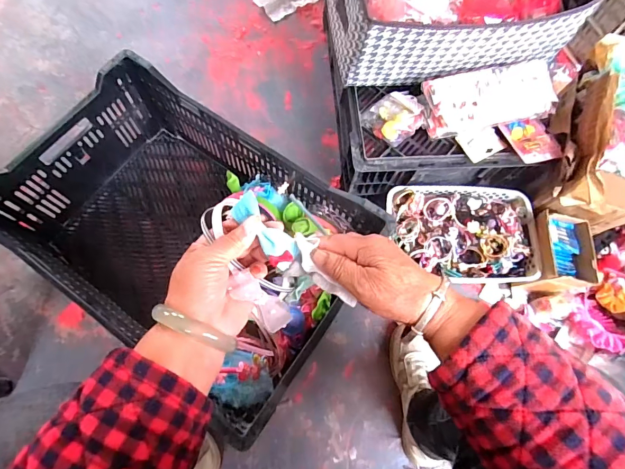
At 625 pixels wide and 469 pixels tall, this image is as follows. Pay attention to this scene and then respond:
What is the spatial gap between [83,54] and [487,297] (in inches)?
45.96

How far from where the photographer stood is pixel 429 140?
729 millimetres

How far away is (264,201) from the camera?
2.365 ft

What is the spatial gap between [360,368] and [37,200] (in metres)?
0.71

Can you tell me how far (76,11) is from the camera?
1023 mm

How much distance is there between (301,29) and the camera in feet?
3.43

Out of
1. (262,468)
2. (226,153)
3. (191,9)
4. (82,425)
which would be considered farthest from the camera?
(191,9)

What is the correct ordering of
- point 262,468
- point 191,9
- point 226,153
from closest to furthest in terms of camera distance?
point 262,468, point 226,153, point 191,9

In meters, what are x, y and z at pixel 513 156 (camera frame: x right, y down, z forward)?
(0.382, -0.149, 0.728)

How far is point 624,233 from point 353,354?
2.118 ft

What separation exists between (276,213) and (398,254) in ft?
1.40

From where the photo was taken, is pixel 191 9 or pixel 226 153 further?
pixel 191 9

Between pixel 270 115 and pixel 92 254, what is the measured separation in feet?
1.75

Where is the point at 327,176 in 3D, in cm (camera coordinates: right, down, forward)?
(3.6, -14.0, 89.6)

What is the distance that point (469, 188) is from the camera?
0.82 metres

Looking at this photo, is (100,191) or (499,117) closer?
(499,117)

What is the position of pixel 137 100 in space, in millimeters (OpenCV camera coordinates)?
(-373, -286, 787)

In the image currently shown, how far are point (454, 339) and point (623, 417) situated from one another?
0.11 m

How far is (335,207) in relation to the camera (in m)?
0.68

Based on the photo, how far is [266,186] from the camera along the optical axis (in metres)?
0.73

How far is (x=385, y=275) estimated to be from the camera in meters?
0.29

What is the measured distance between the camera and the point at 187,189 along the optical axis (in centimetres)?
85.2

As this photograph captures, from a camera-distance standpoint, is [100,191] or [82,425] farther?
[100,191]
